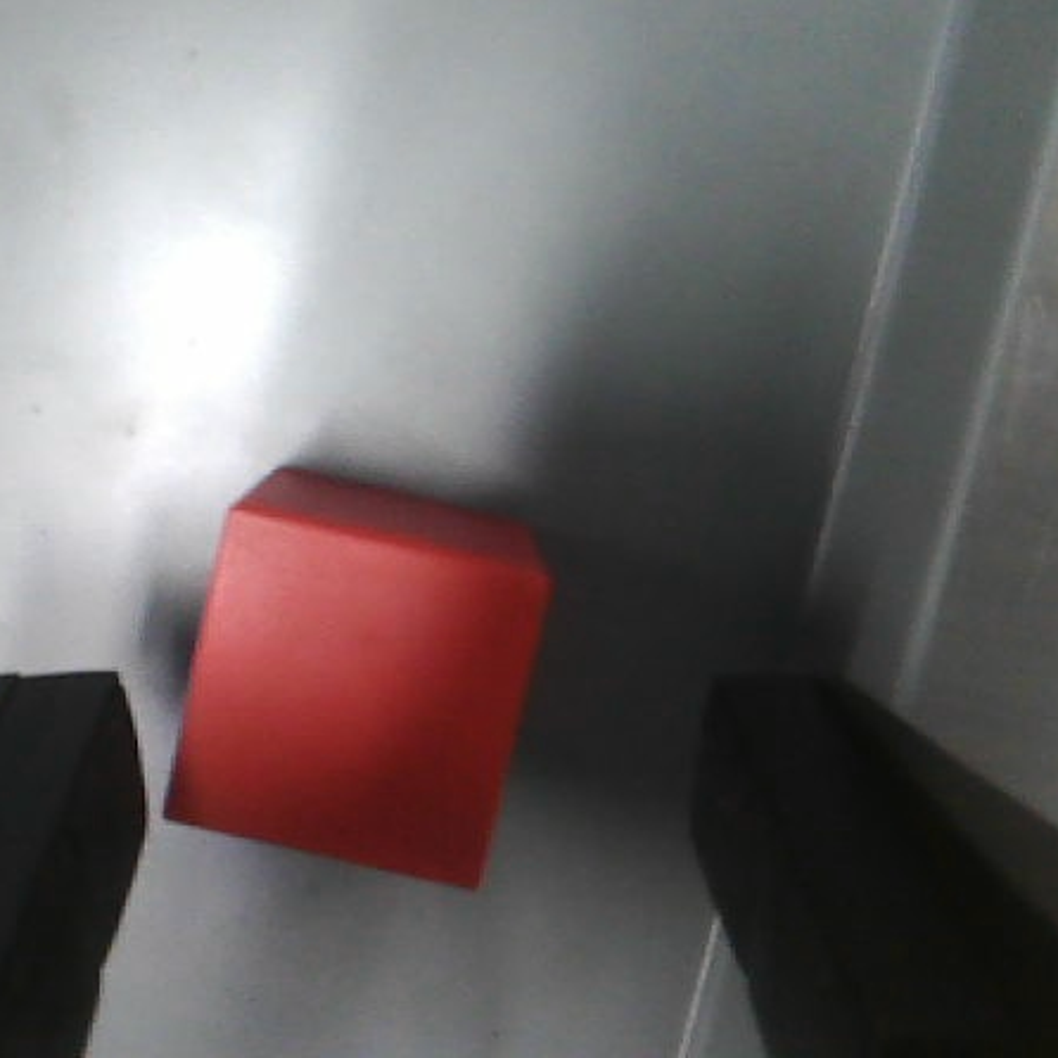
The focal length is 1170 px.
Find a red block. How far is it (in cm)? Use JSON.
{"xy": [373, 625], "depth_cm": 12.7}
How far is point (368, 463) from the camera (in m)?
0.16
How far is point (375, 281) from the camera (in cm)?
15.8
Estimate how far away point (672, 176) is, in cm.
15.5
